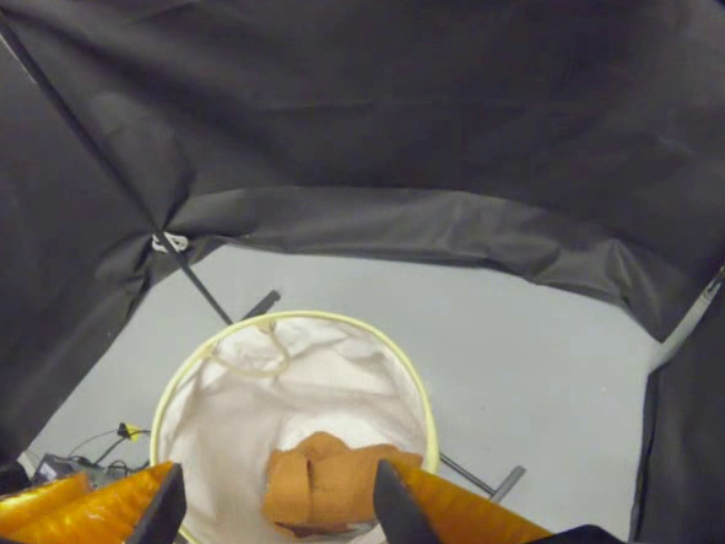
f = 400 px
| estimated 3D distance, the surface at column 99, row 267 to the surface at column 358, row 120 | 98 centimetres. |
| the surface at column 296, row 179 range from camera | 91 centimetres. |
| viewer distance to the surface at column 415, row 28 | 53 centimetres. |
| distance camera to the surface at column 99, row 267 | 109 centimetres. |
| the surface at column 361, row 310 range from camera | 93 centimetres. |
